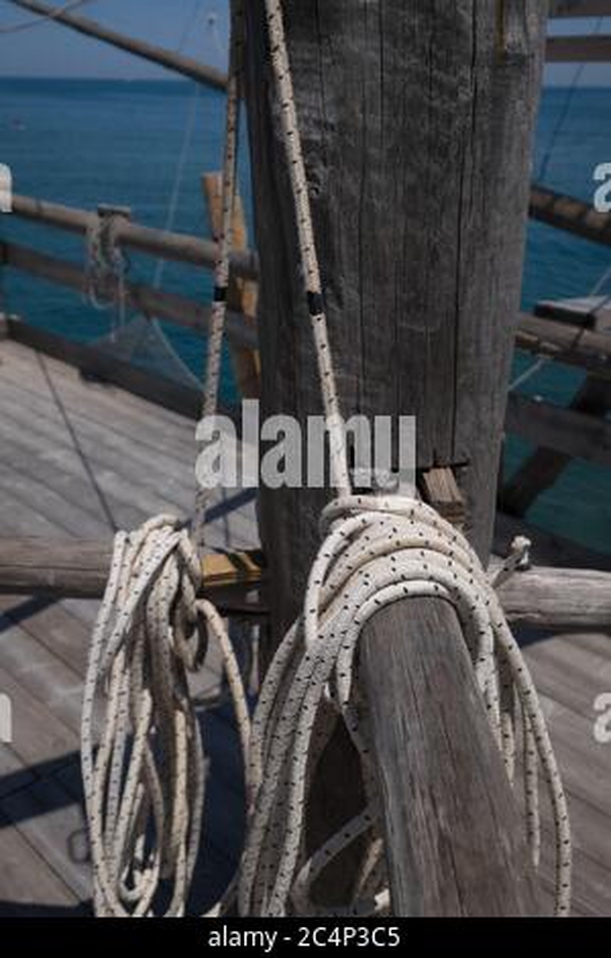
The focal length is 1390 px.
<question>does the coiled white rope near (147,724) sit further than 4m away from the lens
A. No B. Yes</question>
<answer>A.</answer>
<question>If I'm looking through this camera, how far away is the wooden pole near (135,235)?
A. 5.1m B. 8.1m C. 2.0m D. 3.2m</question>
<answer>A.</answer>
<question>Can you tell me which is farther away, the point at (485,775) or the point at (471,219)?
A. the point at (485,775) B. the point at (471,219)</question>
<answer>B.</answer>
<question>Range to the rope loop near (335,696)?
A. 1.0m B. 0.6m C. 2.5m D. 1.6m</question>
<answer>D.</answer>
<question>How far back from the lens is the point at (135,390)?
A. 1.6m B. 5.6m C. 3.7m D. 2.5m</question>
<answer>B.</answer>
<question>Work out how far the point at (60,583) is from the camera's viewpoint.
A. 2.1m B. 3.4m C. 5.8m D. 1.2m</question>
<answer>A.</answer>
